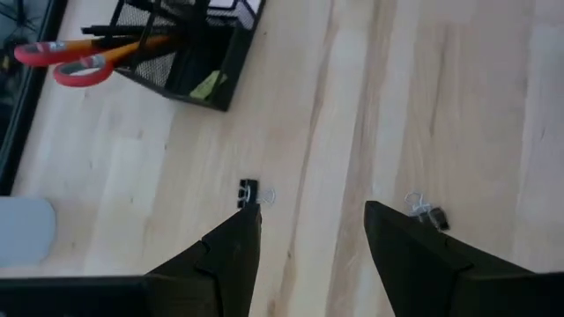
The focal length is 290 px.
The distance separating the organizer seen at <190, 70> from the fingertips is 31 cm.
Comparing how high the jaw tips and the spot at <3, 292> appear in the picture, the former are higher.
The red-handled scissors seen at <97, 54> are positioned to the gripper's left.
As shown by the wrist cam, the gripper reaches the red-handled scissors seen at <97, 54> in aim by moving up.
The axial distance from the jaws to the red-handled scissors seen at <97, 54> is 19 cm.
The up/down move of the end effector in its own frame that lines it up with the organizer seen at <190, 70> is 4 cm up.
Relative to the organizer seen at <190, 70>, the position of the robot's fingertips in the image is lower.
